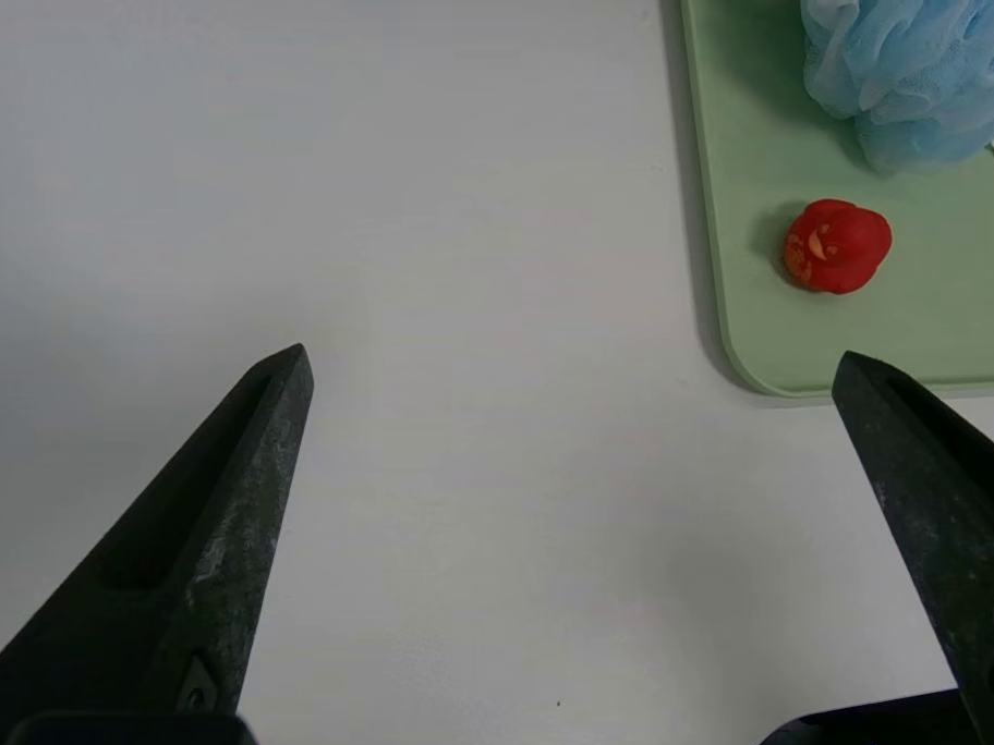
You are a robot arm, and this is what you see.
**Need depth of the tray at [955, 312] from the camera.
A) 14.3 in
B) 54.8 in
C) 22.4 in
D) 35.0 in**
A

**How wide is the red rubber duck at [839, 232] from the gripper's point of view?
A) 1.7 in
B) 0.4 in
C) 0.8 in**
A

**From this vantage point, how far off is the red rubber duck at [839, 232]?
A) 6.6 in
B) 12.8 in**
B

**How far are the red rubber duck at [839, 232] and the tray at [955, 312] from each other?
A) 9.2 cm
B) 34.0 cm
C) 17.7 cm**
A

